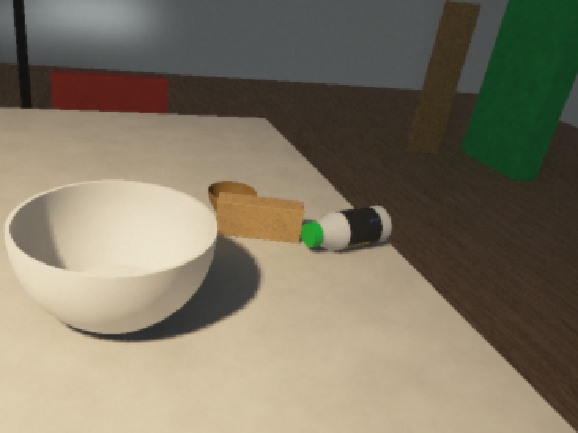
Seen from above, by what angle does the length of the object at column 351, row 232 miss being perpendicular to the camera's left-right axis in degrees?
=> 54 degrees.
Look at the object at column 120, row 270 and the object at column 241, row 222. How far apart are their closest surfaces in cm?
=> 9 cm.
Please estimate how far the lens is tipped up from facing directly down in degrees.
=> 64 degrees.
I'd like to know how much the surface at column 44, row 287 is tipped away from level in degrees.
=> 83 degrees.
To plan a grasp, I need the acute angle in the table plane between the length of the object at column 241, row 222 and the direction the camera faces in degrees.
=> 83 degrees.
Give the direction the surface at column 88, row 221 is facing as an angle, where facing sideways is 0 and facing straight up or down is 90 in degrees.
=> 19 degrees.
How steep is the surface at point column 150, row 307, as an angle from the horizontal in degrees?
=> 72 degrees.
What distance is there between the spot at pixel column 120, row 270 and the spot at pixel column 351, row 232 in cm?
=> 28 cm.
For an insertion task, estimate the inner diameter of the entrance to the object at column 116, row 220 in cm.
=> 18 cm.
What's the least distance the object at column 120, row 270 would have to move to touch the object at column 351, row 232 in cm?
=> 15 cm.
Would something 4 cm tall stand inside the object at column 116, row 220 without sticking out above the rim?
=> Yes.
